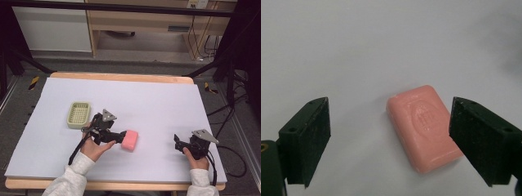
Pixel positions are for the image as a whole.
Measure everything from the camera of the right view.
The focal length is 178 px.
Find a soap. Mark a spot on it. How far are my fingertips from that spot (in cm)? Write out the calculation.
Where the fingertips would meet: pixel (386, 109), depth ≈ 11.4 cm
Soap: pixel (424, 124), depth ≈ 16.5 cm
Forward = object depth - fingertip depth = 16.5 - 11.4 = 5.1 cm
Right of the fingertips ≈ 4.0 cm
Down from the fingertips ≈ 1.7 cm
Straight-line distance = sqrt(forward^2 + right^2 + down^2) = sqrt(5.1^2 + 4.0^2 + 1.7^2) = 6.7 cm
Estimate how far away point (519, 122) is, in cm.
20.1
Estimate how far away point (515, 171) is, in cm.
6.6
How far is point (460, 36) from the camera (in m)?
0.265
